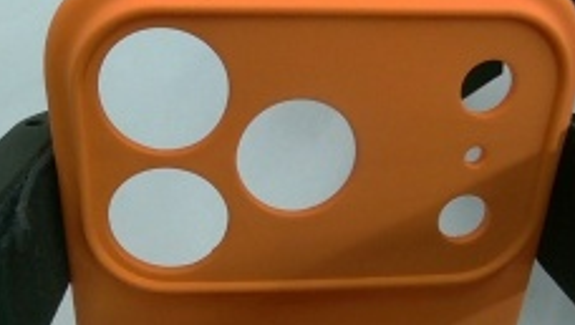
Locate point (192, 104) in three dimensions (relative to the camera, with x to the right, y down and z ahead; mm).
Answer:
(-50, -31, 282)

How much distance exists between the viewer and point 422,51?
0.07 m

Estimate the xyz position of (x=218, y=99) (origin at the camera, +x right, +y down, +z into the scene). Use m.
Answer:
(-0.038, -0.034, 0.292)

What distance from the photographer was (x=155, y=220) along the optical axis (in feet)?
0.79

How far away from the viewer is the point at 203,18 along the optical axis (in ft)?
0.21

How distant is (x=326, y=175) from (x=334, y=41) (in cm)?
22.7

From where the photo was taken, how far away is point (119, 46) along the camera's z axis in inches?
11.14

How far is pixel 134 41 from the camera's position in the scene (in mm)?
289

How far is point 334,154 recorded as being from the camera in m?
0.30

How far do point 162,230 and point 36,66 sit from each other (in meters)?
0.10

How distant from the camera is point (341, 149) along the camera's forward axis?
30.6 cm

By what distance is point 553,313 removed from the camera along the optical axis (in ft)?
0.99

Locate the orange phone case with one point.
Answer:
(303,243)
